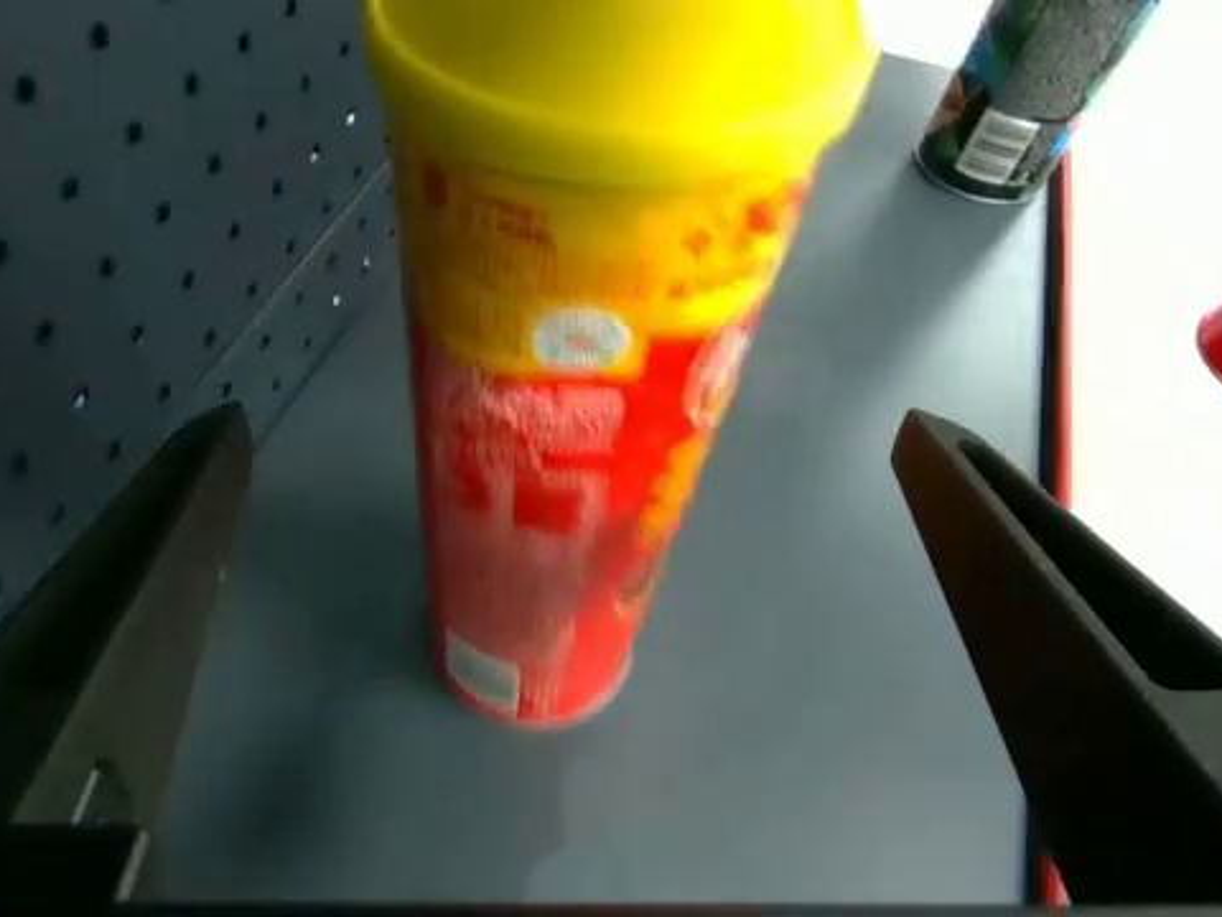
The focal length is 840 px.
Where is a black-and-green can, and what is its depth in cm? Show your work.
Position in the image: (1052, 42)
Edges: (973, 46), (1081, 113)
Size in pixels = √((1081 − 973)² + (113 − 46)²) = 127 px
True size ≈ 5.8 cm
Depth = focal length × true size / size in pixels = 840 × 5.8 / 127 = 38.4 cm
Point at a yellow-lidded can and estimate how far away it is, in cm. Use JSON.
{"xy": [614, 126], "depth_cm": 9.7}
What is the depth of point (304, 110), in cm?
28.2
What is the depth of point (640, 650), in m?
0.28
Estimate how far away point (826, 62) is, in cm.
10.3
